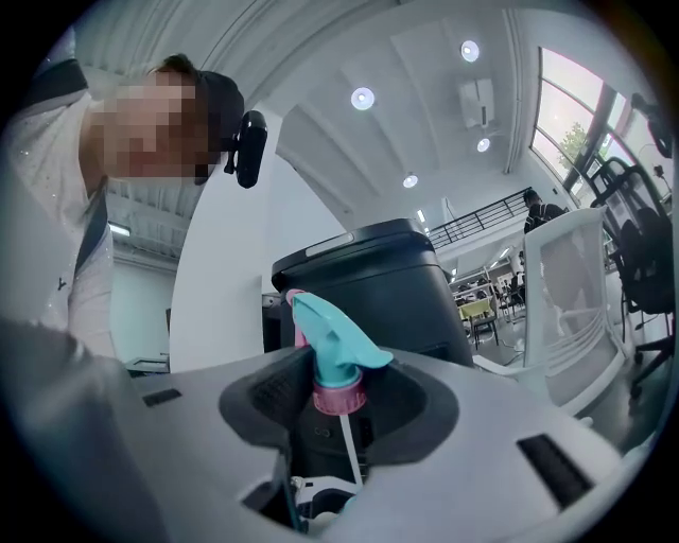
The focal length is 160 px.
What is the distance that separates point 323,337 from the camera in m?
0.095

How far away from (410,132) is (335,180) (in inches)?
108.94

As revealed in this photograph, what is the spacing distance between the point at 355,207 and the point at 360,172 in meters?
1.583

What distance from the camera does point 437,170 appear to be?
14.008 ft

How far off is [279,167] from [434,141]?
445.3 cm

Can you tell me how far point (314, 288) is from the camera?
44.1 centimetres

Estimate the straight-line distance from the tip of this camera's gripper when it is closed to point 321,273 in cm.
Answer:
34.5

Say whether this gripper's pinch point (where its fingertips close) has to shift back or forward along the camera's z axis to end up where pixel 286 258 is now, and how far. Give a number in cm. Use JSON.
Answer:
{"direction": "forward", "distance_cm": 32.2}

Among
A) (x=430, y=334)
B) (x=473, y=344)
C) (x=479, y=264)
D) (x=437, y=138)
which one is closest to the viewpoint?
(x=430, y=334)

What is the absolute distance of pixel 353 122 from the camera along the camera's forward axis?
3.352 metres

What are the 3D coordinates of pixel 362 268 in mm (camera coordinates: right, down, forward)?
(60, -1, 405)

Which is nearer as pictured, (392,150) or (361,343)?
(361,343)

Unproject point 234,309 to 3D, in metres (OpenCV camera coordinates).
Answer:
(-0.277, 0.107, 0.378)

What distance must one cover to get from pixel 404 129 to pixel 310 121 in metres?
2.553

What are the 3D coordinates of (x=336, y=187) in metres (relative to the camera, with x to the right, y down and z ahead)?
(-0.065, -2.895, 5.270)

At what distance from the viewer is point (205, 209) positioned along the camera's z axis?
0.377m

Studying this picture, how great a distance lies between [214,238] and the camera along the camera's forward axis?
38.7 centimetres

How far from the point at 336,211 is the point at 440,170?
3970 millimetres

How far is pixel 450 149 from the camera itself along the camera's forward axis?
3587 millimetres

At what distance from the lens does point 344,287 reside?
40.6 centimetres

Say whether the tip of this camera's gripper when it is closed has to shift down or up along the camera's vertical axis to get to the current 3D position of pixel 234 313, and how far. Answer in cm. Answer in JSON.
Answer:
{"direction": "down", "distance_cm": 6.4}

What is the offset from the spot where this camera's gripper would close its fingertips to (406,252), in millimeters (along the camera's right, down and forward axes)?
(180, -95, 280)

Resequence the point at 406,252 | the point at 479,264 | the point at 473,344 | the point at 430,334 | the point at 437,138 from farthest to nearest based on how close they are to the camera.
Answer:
the point at 479,264, the point at 437,138, the point at 473,344, the point at 406,252, the point at 430,334

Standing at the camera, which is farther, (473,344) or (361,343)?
(473,344)

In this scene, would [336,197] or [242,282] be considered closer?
[242,282]

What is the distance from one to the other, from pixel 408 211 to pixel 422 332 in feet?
20.067

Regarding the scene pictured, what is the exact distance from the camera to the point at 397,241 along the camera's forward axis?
1.321ft
